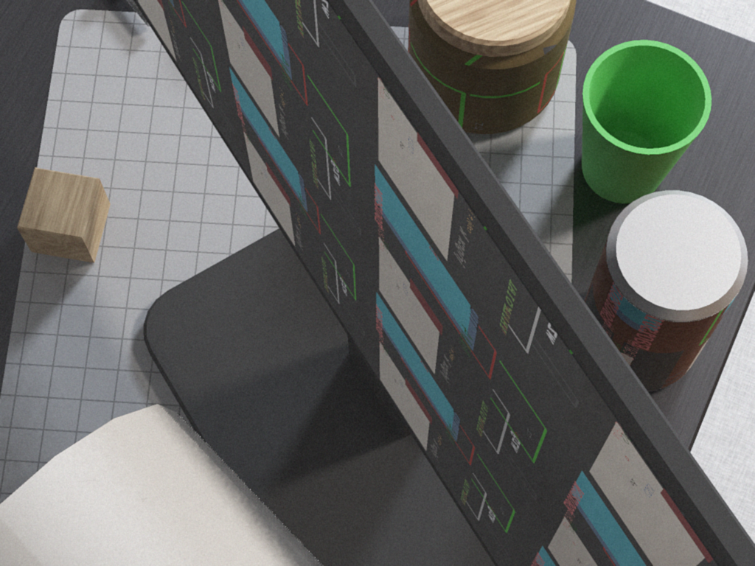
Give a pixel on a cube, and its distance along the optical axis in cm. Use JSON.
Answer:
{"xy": [64, 214], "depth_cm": 79.9}

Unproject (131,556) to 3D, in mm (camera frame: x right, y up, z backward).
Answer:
(-67, -75, -409)

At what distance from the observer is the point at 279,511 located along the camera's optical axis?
768mm

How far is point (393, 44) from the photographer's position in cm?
40.9

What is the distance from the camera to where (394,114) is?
42.2 centimetres

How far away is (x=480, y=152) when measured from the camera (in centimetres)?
85.1

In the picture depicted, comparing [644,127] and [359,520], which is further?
[644,127]

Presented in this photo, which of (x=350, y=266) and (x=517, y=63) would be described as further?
(x=517, y=63)

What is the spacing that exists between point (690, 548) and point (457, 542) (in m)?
0.39

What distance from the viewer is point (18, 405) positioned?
2.621 feet

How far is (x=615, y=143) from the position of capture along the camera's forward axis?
76.0 centimetres

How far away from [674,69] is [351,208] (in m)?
0.31

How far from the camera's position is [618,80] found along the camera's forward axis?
0.81 meters

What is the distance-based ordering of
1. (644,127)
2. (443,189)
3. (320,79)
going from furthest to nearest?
1. (644,127)
2. (320,79)
3. (443,189)

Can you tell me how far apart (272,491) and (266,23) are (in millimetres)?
326

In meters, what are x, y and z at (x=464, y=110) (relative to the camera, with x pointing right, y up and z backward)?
(0.048, 0.095, -0.826)

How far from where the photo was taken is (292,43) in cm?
49.1

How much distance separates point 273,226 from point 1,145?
0.16m
